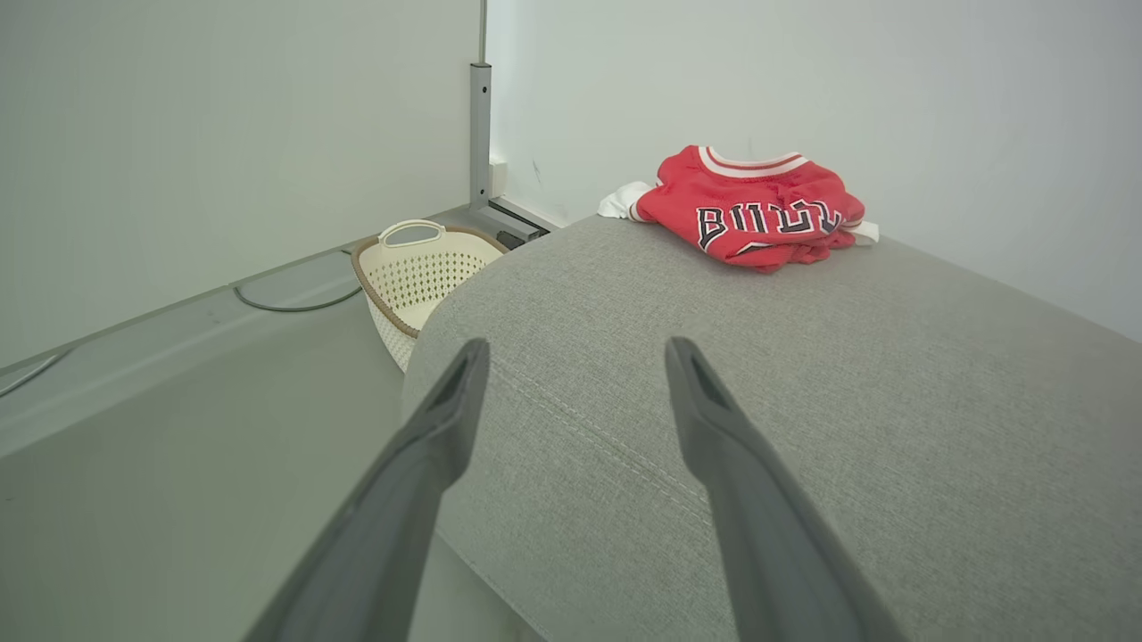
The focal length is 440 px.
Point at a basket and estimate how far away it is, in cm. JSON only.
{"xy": [410, 273], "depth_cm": 79.4}
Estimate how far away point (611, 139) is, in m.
0.872
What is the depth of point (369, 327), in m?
0.775
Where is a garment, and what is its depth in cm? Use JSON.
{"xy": [767, 212], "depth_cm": 36.9}
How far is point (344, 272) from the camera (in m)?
0.862
